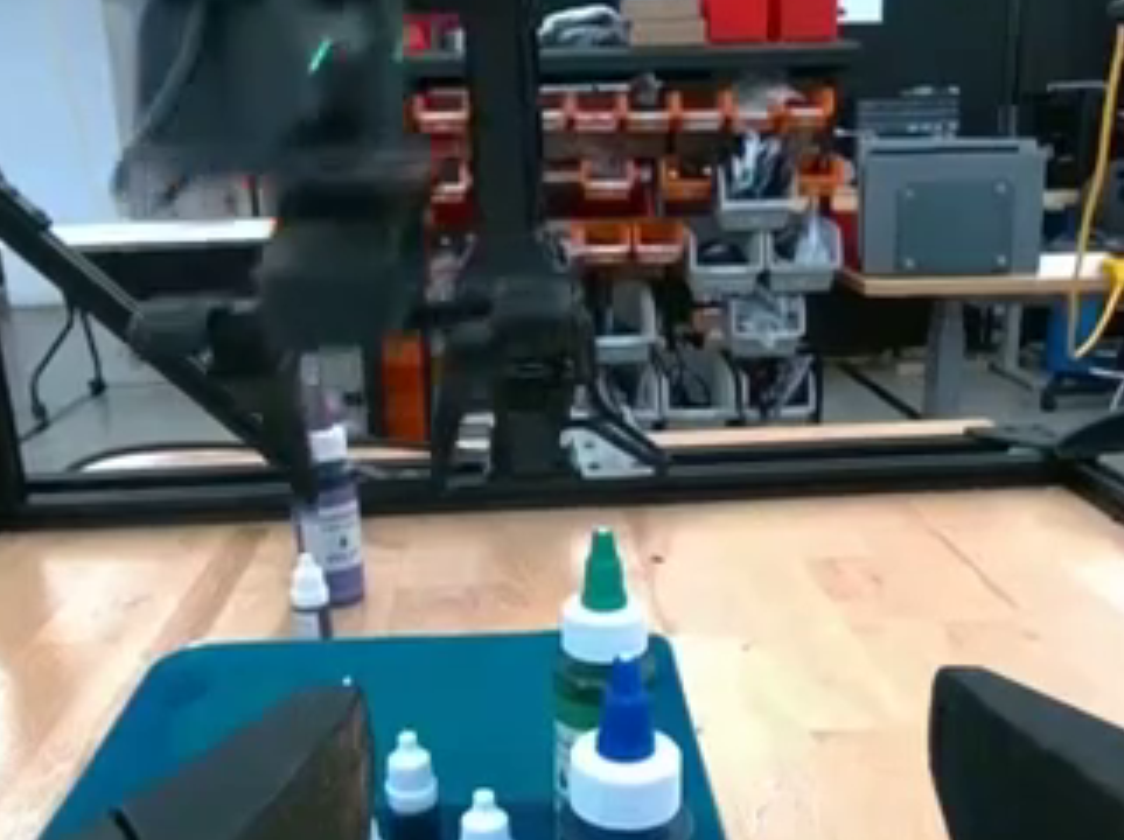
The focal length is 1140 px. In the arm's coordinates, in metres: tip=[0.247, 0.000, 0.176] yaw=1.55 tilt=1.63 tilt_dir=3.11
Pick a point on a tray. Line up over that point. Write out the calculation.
Tray: at (439, 754)
Spot straight below the gripper: below the image
Gap right in the image ≈ -0.057 m
Gap up in the image ≈ 0.285 m
Image right, in the arm's axes = (cos(yaw), sin(yaw)) = (cos(1.55), sin(1.55)) = (0.021, 1.000)
Image up, in the arm's axes = (-sin(yaw), cos(yaw)) = (-1.000, 0.021)
Move = gap right × image right + gap up × image up = -0.057 × (0.021, 1.000) + 0.285 × (-1.000, 0.021) = (-0.286, -0.051) m
New position = tip + move = (0.247, 0.000) + (-0.286, -0.051) = (-0.039, -0.051) m
Distance to move = √((-0.286)² + (-0.051)²) = 0.291 m
Already lined up (within 0.02 m)? 0.291 ≥ 0.02, so no
